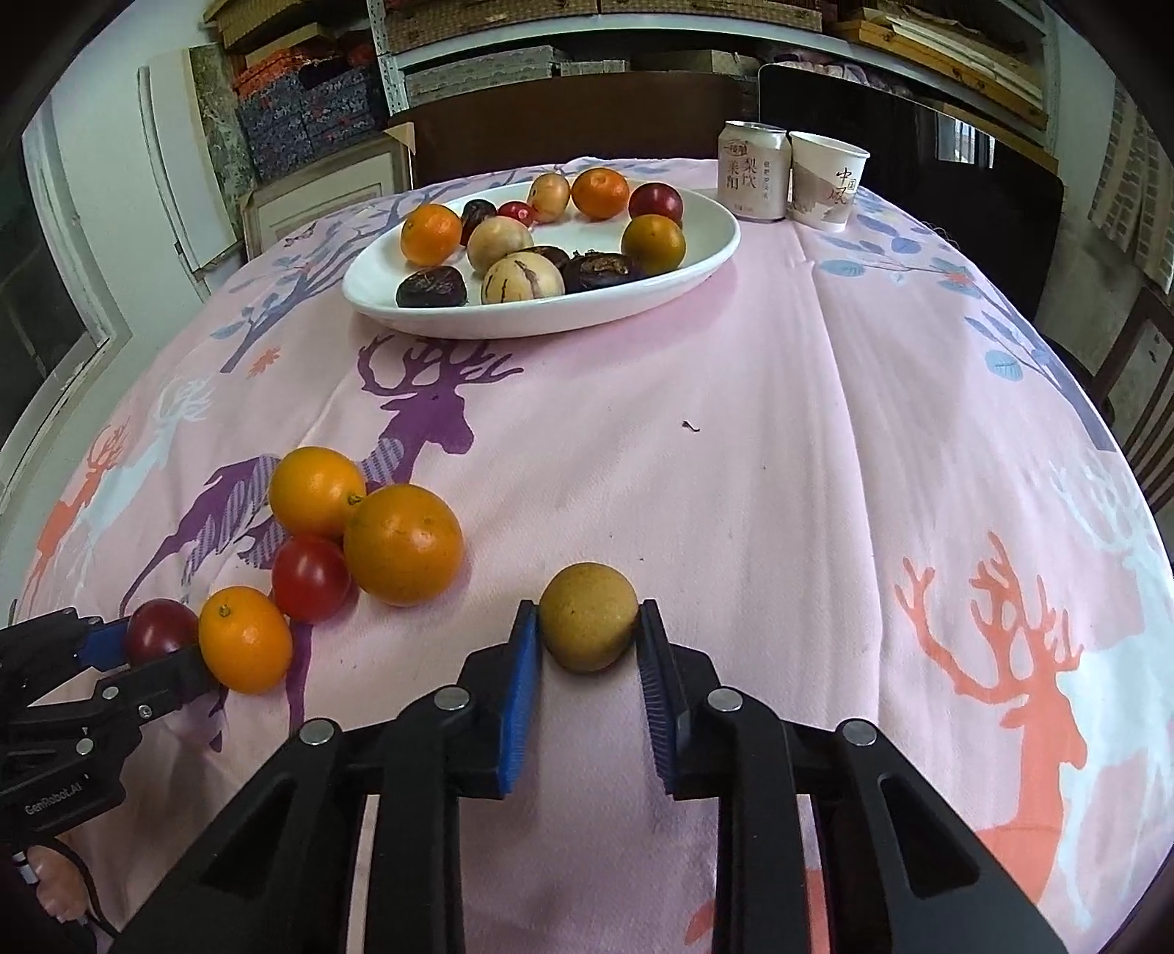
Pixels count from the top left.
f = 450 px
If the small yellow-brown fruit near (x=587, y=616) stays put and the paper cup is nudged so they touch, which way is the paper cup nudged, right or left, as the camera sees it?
Left

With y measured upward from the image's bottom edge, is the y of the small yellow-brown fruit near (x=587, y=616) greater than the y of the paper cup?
No

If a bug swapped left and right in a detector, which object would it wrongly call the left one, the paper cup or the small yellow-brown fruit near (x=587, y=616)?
The paper cup

